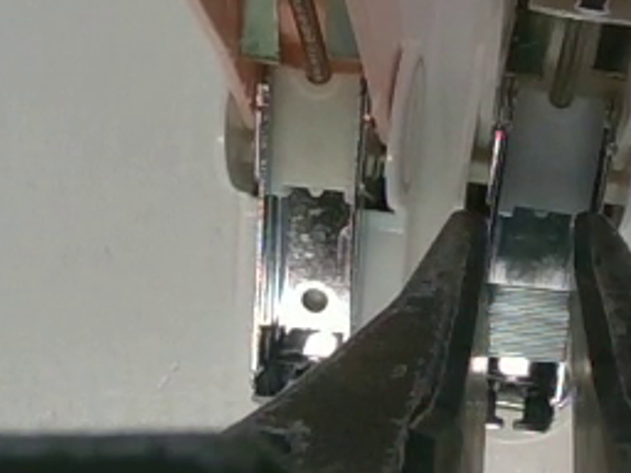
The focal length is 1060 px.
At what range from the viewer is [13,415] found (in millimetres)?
204

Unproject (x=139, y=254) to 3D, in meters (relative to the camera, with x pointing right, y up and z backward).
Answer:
(-0.029, -0.003, -0.192)

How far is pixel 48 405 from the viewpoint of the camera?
0.20 m

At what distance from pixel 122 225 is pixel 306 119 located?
53mm

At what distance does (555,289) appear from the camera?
153 millimetres

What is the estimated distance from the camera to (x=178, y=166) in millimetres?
186

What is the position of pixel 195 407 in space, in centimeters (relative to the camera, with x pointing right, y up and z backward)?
(-1.9, -2.9, -19.7)

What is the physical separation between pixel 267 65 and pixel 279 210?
0.081 feet

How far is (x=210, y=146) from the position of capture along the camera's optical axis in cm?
18.4

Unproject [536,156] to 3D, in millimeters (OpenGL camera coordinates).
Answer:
(30, 11, -142)

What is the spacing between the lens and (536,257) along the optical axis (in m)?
0.15

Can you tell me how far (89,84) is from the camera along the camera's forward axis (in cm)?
18.5

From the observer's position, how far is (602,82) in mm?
131

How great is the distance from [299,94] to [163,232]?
0.05 meters

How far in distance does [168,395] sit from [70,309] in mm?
22

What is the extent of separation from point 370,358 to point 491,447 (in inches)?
3.89

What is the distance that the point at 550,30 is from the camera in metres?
0.12
